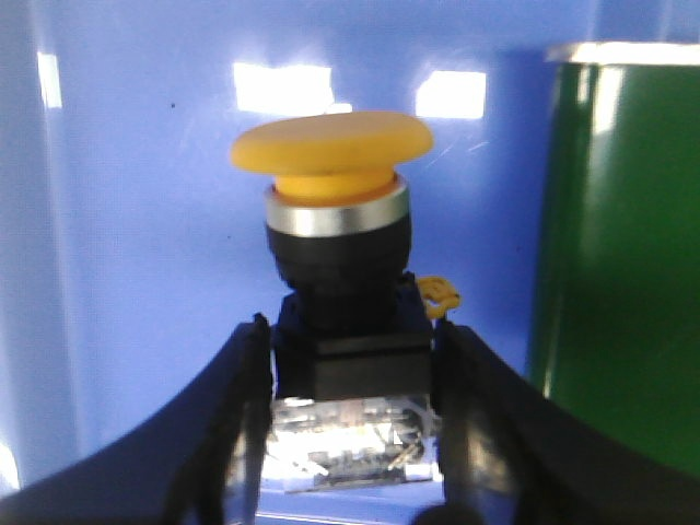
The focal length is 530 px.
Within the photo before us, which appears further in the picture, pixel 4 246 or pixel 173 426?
pixel 4 246

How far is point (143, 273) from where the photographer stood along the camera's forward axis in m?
0.238

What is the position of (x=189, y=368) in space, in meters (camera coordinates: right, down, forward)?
(-0.074, 0.060, 0.249)

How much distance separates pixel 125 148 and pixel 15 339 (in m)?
0.098

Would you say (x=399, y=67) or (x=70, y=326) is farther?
(x=70, y=326)

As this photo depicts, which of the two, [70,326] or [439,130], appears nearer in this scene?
[439,130]

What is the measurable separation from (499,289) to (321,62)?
0.115 m

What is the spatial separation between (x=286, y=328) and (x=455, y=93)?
0.407 feet

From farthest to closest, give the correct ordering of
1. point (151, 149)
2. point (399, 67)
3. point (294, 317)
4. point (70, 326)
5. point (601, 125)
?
point (70, 326), point (151, 149), point (399, 67), point (601, 125), point (294, 317)

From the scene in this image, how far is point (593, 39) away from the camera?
0.611ft

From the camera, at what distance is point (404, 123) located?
0.110 metres

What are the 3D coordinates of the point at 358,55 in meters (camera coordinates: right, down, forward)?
(0.003, -0.069, 0.202)

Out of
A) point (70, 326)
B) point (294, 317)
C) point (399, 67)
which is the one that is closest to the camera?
point (294, 317)

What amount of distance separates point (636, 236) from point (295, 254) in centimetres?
10.2

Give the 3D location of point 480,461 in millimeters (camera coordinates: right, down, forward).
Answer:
(22, 38, 93)

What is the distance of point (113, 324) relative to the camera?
0.246 meters

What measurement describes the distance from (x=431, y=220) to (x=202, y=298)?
106 mm

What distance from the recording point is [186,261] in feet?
0.770

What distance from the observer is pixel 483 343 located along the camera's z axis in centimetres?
10.7

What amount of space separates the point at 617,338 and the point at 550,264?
29 millimetres

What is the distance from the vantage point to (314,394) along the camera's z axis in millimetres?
115

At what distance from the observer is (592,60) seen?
0.143 metres

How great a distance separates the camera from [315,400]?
11.5cm
